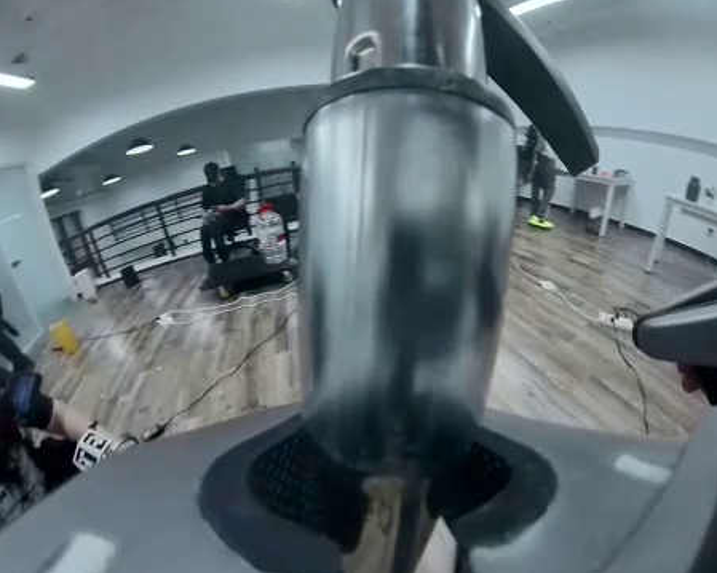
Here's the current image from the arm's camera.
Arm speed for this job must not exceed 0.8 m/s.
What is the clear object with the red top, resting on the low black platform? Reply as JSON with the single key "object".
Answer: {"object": "bottle"}
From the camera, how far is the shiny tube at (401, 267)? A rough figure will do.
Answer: Approximately 5 cm
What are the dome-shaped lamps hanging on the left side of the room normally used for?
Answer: Lighting the room
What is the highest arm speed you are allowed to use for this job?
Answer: The highest arm speed I am allowed to use is 0.8 m/s.
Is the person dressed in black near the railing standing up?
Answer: No, they are sitting.
